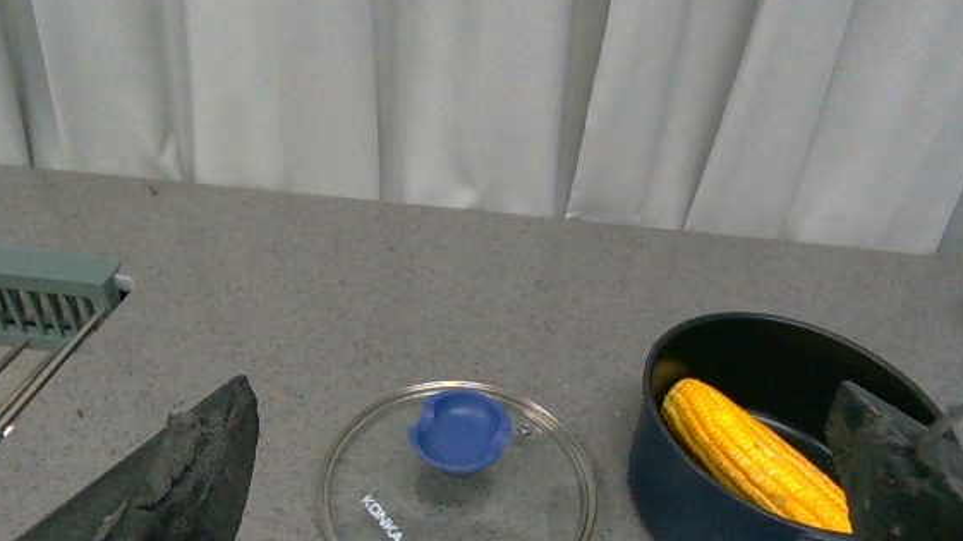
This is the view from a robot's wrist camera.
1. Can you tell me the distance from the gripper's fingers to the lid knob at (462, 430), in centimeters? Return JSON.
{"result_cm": 31.5}
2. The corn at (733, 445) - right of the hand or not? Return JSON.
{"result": true}
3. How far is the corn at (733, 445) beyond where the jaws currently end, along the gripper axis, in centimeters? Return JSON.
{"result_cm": 20.8}
